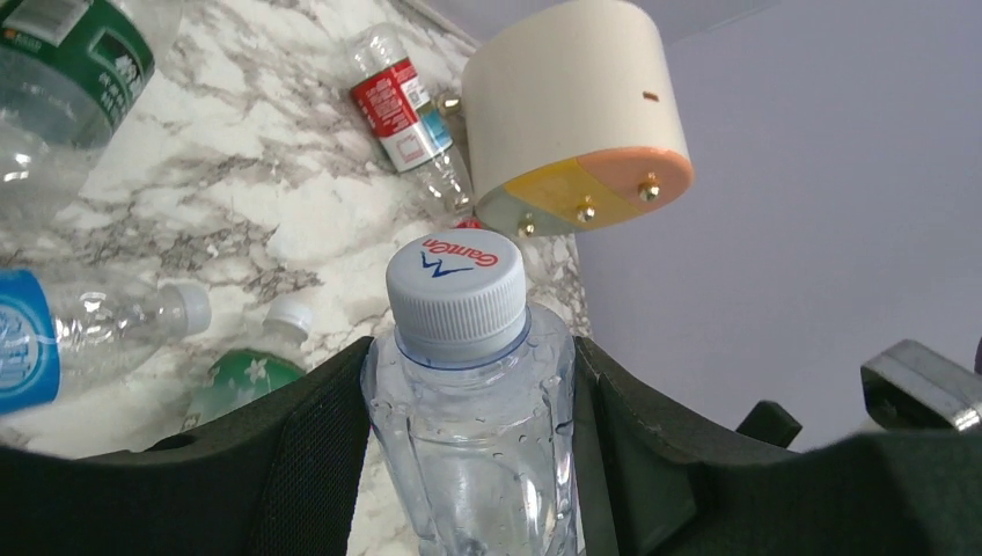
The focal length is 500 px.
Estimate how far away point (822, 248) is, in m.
0.731
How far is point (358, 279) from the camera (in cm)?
44.8
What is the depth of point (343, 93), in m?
0.477
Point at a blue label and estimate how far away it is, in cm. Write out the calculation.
Position in the image: (29, 342)
Opposite edges: (30, 271), (30, 405)
Apparent span = 405 - 271 = 134 px
Physical span ~ 5.9 cm
Depth = focal length * physical span / apparent span = 500 * 5.9 / 134 = 22.0 cm
